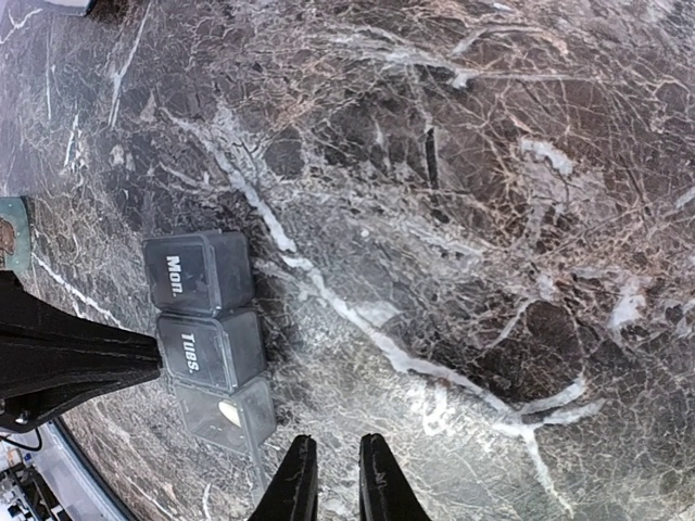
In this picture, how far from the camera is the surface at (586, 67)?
Roughly 7.3 centimeters.
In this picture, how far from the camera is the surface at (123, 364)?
Roughly 10.7 centimeters.
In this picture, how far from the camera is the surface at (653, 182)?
Roughly 7.0 centimeters.
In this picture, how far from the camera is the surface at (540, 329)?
Roughly 9.1 centimeters.
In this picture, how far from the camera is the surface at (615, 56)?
Roughly 6.8 centimeters.
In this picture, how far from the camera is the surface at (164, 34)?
Roughly 13.8 centimeters.
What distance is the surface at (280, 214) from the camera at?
I'd estimate 12.4 centimeters.
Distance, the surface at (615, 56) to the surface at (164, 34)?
It's about 17.6 centimeters.
